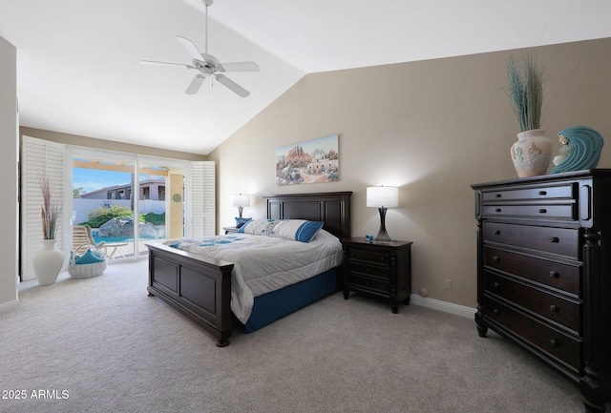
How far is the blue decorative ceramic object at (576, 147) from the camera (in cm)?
163.6
